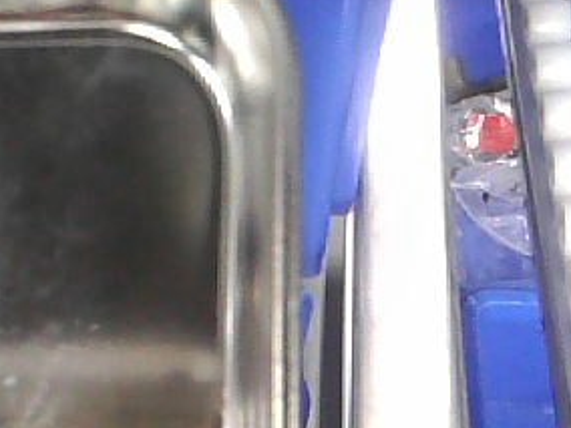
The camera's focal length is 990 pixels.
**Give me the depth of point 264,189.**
about 17.4 centimeters

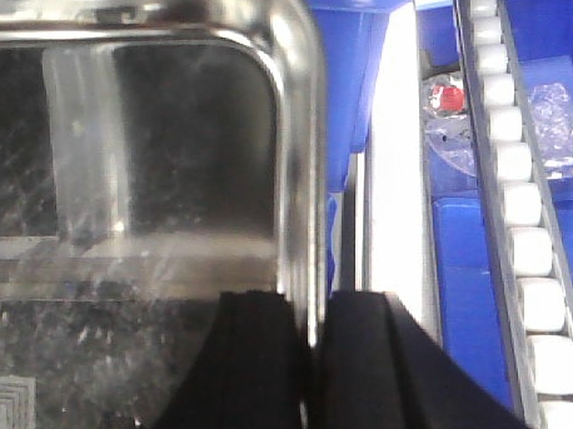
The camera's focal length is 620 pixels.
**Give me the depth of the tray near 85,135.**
about 15.6 centimeters

